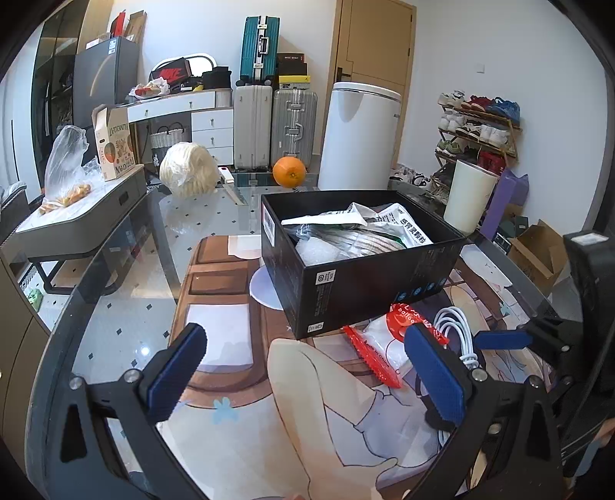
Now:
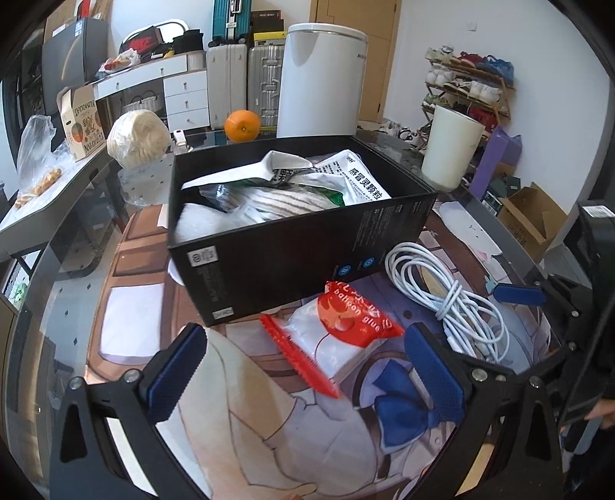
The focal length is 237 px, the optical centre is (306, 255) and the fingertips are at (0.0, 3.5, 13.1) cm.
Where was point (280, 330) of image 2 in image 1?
[364, 338]
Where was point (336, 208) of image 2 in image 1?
[408, 249]
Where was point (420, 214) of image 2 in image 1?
[453, 255]
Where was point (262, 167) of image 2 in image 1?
[358, 215]
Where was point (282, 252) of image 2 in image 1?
[371, 279]
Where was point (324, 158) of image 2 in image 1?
[380, 209]
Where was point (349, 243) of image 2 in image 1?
[410, 275]
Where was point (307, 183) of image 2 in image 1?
[375, 230]
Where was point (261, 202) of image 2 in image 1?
[361, 241]
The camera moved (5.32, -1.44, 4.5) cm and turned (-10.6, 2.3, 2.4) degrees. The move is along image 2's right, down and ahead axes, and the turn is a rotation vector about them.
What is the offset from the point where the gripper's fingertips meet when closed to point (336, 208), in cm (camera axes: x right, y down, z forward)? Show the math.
Same point in image 1: (408, 249)
Lens distortion: too large to triangulate
Estimated depth ≈ 11.9 cm
Right of the camera = (x - centre x) × depth / focal length = (336 - 306) × 11.9 / 237 = 1.5 cm
Down from the camera = (y - centre y) × depth / focal length = (208 - 255) × 11.9 / 237 = -2.4 cm
From the fingertips = (right, down, depth) - fingertips = (1.5, -2.4, 11.9) - (0.0, 3.5, 13.1) = (1.5, -5.9, -1.2) cm
If I closed now, would that point be between the fingertips? no
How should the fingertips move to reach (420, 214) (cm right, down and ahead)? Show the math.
Same point in image 1: (453, 255)
Lens distortion: too large to triangulate
Estimated depth ≈ 15.9 cm
Right of the camera ≈ 8.5 cm
Down from the camera ≈ -3.0 cm
From the fingertips = (right, down, depth) - fingertips = (8.5, -3.0, 15.9) - (0.0, 3.5, 13.1) = (8.5, -6.5, 2.8) cm
If I closed now, would that point be between the fingertips? no
